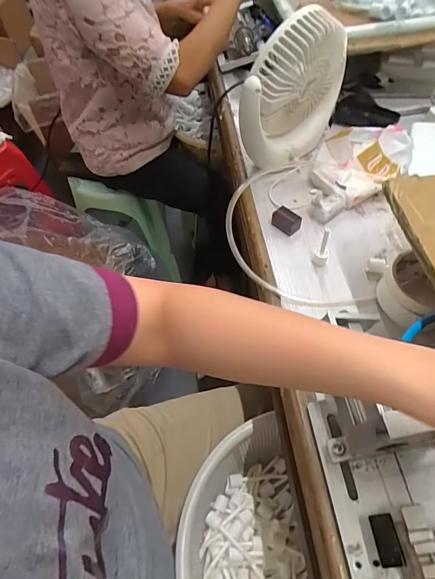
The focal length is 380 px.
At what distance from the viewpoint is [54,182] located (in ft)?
4.703

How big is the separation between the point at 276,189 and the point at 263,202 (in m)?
0.031

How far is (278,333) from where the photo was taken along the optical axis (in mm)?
267

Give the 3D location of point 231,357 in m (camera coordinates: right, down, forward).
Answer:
(0.011, 0.052, 0.292)

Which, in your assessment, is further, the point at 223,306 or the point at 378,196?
the point at 378,196

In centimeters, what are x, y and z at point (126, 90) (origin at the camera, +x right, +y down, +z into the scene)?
(-19.6, -42.9, 81.3)

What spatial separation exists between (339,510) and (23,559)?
259 mm

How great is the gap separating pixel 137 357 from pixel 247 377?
9.0cm

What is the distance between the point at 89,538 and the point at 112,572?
0.046 m

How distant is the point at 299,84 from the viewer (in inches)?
20.45

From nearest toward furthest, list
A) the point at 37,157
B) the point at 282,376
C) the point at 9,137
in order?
the point at 282,376, the point at 9,137, the point at 37,157

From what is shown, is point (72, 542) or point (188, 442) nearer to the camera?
point (72, 542)

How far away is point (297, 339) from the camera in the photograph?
0.259 meters

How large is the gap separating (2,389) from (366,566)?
0.318m

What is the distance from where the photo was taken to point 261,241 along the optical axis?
0.551m

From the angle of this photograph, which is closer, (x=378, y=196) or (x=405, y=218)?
(x=405, y=218)

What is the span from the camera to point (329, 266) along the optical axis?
0.521 meters

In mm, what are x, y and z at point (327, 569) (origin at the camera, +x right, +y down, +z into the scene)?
(98, 250, 337)

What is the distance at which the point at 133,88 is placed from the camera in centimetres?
81.5

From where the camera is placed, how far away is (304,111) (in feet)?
1.987

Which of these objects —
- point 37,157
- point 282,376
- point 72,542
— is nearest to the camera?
point 72,542

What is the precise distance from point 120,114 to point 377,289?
69.2cm

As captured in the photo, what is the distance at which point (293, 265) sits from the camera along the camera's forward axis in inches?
20.76
